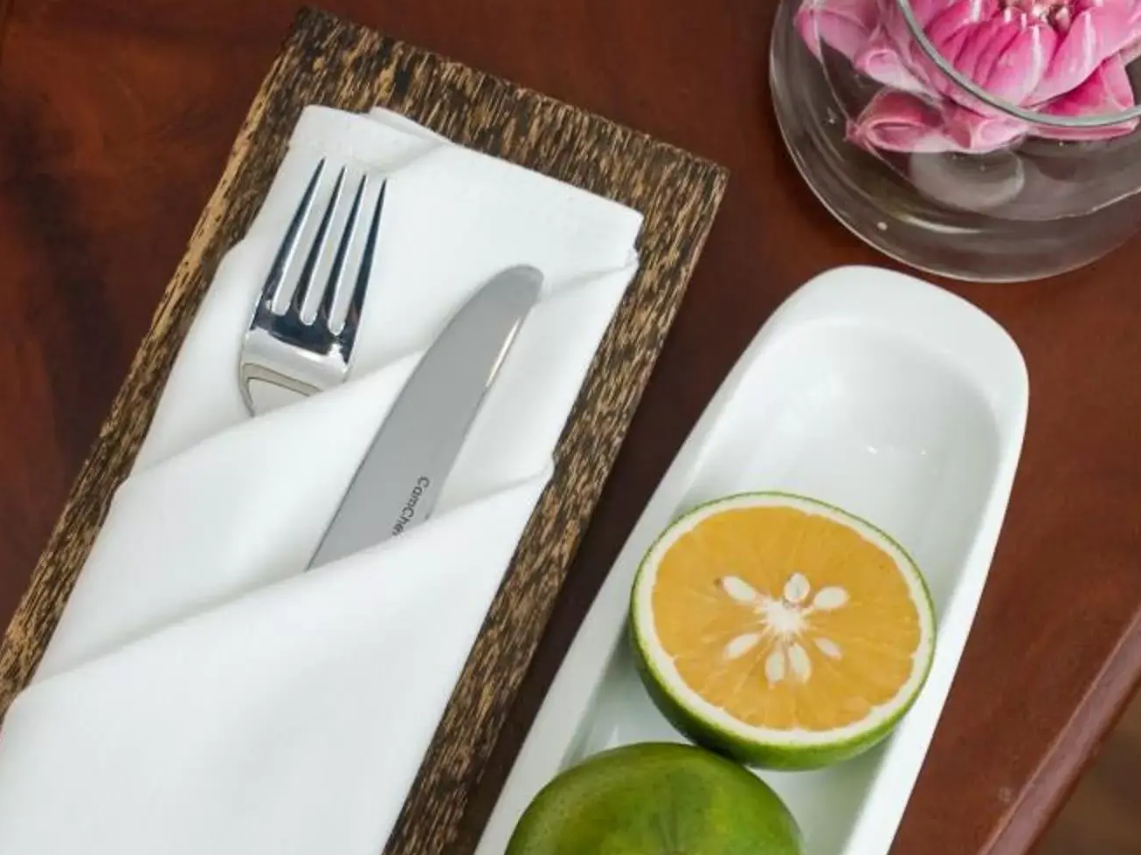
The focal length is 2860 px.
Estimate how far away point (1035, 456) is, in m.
0.63
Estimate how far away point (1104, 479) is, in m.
0.63
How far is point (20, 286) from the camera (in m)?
0.64
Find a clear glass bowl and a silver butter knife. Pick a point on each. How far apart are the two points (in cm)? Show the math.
Clear glass bowl: at (1050, 148), depth ≈ 59.9 cm
Silver butter knife: at (432, 418), depth ≈ 59.5 cm
Difference in the image plane ≈ 14.1 cm
Depth difference = 59.9 - 59.5 = 0.4 cm
Total distance = √(difference in the image plane² + depth difference²) = √(14.1² + 0.4²) = 14.1 cm
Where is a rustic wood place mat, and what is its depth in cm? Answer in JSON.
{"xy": [426, 837], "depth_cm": 59.1}
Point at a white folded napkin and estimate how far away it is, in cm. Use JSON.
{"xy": [272, 665], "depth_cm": 57.5}
